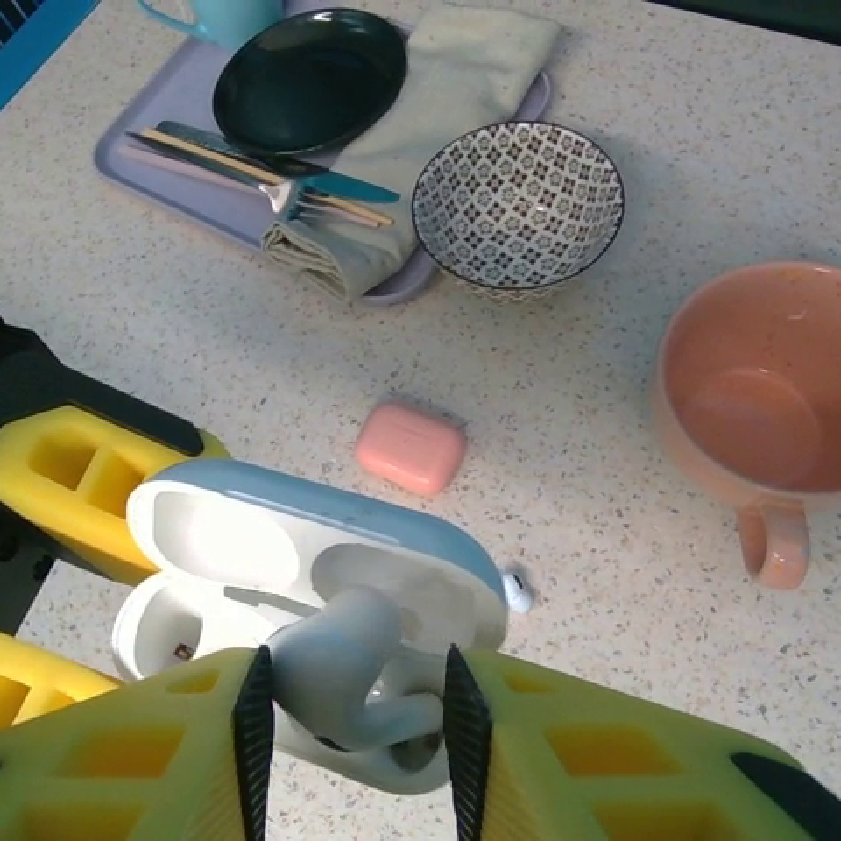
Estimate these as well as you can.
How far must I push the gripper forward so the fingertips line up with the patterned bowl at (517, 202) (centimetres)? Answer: Roughly 38.7 cm
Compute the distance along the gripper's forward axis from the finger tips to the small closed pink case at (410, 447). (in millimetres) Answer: Roughly 275 mm
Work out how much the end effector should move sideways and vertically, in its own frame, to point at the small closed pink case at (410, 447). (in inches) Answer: Right 1.3 in / down 4.3 in
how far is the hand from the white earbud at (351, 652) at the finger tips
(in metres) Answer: Roughly 0.004 m
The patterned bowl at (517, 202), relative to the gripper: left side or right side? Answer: Right
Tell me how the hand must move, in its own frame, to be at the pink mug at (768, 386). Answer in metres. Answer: Right 0.225 m / down 0.071 m / forward 0.275 m
